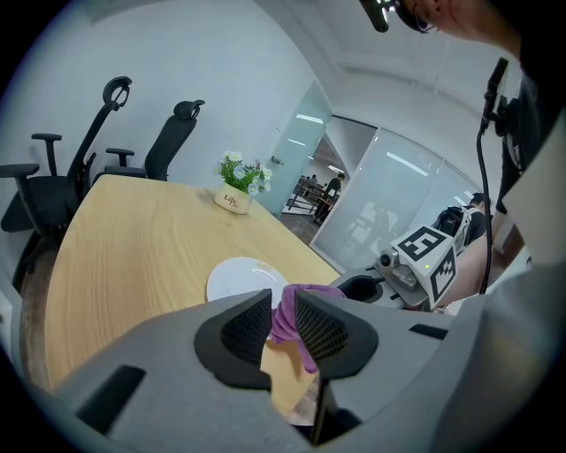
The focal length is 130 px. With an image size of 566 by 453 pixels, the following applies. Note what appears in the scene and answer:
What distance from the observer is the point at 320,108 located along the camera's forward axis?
5.796 ft

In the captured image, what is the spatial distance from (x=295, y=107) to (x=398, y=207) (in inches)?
79.79

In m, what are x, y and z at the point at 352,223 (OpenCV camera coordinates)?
(1.073, -0.011, 1.955)

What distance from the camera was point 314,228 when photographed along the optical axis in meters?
3.42

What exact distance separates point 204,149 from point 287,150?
3.995 ft

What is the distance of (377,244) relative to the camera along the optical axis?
1.75 meters

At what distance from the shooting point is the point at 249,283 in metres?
0.22

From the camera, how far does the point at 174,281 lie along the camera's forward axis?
154 mm

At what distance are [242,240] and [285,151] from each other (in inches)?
76.59

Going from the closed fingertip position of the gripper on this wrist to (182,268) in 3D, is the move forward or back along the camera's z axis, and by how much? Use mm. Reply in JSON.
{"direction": "forward", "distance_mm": 69}

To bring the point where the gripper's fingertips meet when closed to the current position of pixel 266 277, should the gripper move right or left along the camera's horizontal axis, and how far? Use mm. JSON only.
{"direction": "left", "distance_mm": 41}

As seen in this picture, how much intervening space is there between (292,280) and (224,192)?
331 millimetres

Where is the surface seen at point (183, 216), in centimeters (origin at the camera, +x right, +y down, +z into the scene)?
(-24.1, -1.9, 28.0)

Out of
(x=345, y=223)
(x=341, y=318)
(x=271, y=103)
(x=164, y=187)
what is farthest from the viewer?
(x=345, y=223)

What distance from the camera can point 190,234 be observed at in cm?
24.9

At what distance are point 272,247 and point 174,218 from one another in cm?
25.9

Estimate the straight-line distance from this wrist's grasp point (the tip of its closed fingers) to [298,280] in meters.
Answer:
0.21

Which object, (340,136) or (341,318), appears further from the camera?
(340,136)

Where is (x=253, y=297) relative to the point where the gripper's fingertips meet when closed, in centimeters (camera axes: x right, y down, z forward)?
(-3.0, 0.1, -1.9)

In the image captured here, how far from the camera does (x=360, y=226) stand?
1886 millimetres

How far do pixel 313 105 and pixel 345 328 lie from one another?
8.300ft

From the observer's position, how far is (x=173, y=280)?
15.5 cm

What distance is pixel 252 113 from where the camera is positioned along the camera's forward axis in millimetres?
1236

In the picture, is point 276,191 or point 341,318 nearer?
point 341,318

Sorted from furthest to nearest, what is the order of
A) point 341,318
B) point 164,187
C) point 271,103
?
point 271,103 > point 164,187 > point 341,318

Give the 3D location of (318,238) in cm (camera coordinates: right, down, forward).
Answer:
(61.2, 24.9, 227.4)

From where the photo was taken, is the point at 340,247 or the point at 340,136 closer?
the point at 340,247
